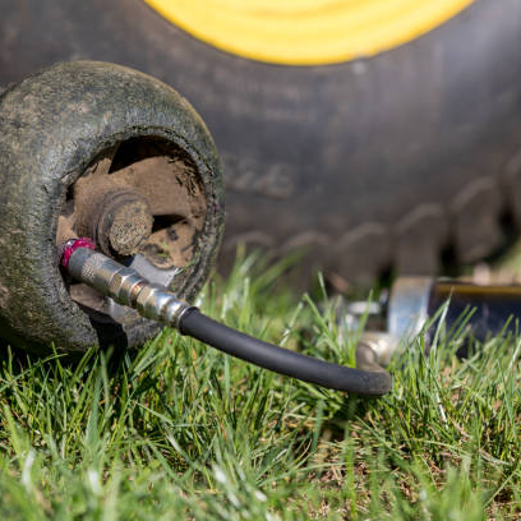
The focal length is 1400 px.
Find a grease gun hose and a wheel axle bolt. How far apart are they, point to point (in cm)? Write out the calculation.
Grease gun hose: at (210, 328), depth ≈ 68.5 cm
Wheel axle bolt: at (120, 221), depth ≈ 69.7 cm
Offset across the image ≈ 6.9 cm
Depth offset = 69.7 - 68.5 = 1.2 cm
Total distance = √(offset across the image² + depth offset²) = √(6.9² + 1.2²) = 7.0 cm
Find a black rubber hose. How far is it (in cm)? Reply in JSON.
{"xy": [284, 358], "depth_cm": 68.4}
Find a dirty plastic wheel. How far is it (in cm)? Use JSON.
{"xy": [82, 189], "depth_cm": 70.3}
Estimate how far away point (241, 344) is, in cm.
68.5
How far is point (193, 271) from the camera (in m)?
0.750
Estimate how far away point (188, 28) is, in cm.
90.1
